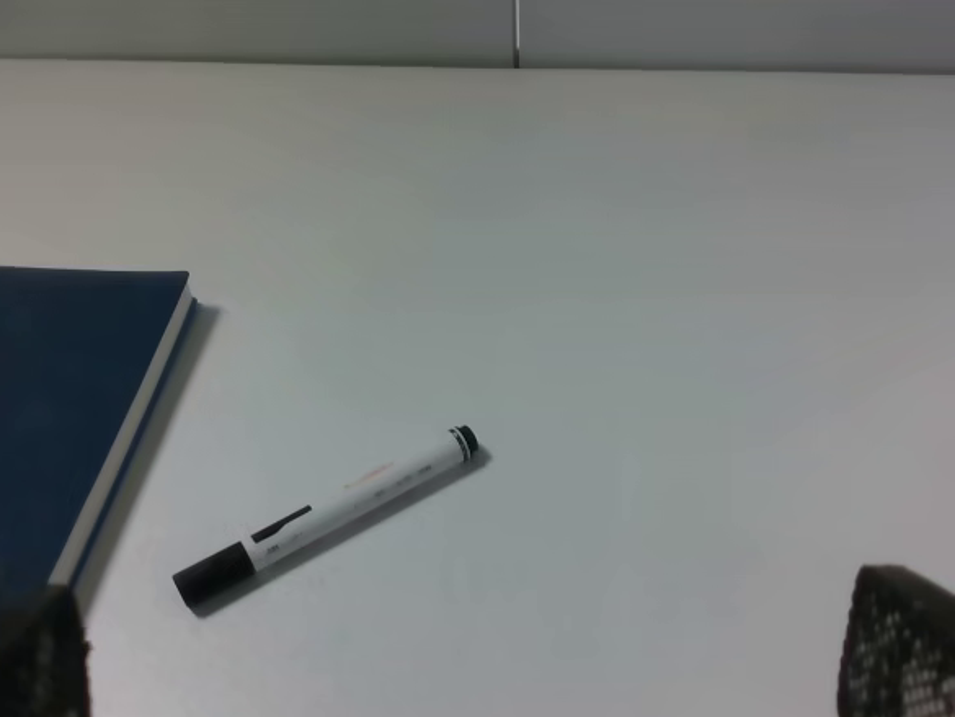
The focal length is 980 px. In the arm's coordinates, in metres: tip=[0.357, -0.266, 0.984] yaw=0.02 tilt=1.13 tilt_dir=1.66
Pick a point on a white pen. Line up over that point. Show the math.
White pen: at (201, 580)
Going straight down, the gripper lands: below the image
Gap right in the image ≈ -0.135 m
Gap up in the image ≈ 0.160 m
Image right, in the arm's axes = (cos(yaw), sin(yaw)) = (cos(0.02), sin(0.02)) = (1.000, 0.020)
Image up, in the arm's axes = (-sin(yaw), cos(yaw)) = (-0.020, 1.000)
Move = gap right × image right + gap up × image up = -0.135 × (1.000, 0.020) + 0.160 × (-0.020, 1.000) = (-0.138, 0.157) m
New position = tip + move = (0.357, -0.266) + (-0.138, 0.157) = (0.219, -0.109) m
Distance to move = √((-0.138)² + 0.157²) = 0.209 m
Lined up already (within 0.02 m)? 0.209 ≥ 0.02, so no
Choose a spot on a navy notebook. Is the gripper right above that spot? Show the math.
Navy notebook: at (38, 363)
Going straight down, the gripper lands: below the image
Gap right in the image ≈ -0.231 m
Gap up in the image ≈ 0.283 m
Image right, in the arm's axes = (cos(yaw), sin(yaw)) = (cos(0.02), sin(0.02)) = (1.000, 0.020)
Image up, in the arm's axes = (-sin(yaw), cos(yaw)) = (-0.020, 1.000)
Move = gap right × image right + gap up × image up = -0.231 × (1.000, 0.020) + 0.283 × (-0.020, 1.000) = (-0.237, 0.278) m
New position = tip + move = (0.357, -0.266) + (-0.237, 0.278) = (0.120, 0.012) m
Distance to move = √((-0.237)² + 0.278²) = 0.365 m
Lined up (within 0.02 m)? 0.365 ≥ 0.02, so no
